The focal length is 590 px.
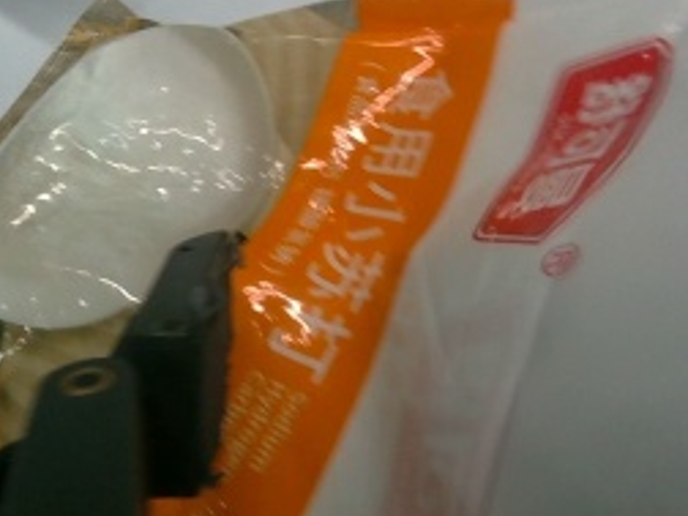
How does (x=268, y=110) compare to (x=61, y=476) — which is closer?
(x=61, y=476)

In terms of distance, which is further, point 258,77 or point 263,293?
point 258,77

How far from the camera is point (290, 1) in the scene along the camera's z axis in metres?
0.20

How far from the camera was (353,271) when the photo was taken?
9.5 centimetres

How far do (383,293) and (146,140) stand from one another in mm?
80

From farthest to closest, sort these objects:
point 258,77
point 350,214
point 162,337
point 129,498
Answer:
point 258,77
point 350,214
point 162,337
point 129,498

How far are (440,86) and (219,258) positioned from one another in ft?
0.17

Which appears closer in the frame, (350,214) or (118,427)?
(118,427)

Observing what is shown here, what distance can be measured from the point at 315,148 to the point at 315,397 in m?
0.05

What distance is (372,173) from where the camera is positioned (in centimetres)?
10.5

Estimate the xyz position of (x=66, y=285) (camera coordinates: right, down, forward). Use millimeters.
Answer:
(-60, 6, 123)

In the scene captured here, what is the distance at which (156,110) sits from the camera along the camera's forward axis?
14.4 cm

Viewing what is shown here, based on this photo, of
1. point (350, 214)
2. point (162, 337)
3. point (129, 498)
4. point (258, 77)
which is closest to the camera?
point (129, 498)

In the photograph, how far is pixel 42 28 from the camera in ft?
0.69

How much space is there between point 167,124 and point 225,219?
43 mm

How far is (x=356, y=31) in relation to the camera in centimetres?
13.1

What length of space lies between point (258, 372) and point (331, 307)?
0.050ft

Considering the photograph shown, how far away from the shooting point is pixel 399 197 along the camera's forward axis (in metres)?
0.10

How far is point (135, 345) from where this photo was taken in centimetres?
7.4

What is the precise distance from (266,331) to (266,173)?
4.0 cm

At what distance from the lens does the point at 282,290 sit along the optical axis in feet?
0.31

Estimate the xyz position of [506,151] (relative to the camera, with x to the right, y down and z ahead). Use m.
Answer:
(0.025, -0.017, 0.095)

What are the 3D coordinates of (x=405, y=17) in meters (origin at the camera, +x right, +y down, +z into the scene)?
(0.013, -0.051, 0.126)
